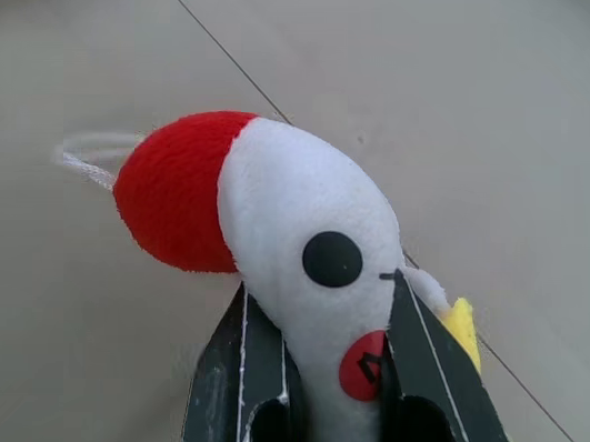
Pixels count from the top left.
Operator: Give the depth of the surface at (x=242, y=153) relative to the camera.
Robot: 0.073m
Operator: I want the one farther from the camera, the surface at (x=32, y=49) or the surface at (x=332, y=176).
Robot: the surface at (x=32, y=49)
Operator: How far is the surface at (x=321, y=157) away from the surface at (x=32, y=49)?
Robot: 0.126m
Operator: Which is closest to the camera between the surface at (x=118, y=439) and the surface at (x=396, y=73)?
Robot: the surface at (x=118, y=439)
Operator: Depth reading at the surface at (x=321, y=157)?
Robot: 0.073m
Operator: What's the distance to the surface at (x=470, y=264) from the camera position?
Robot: 0.157m
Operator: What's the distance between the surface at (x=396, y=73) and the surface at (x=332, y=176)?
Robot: 0.133m
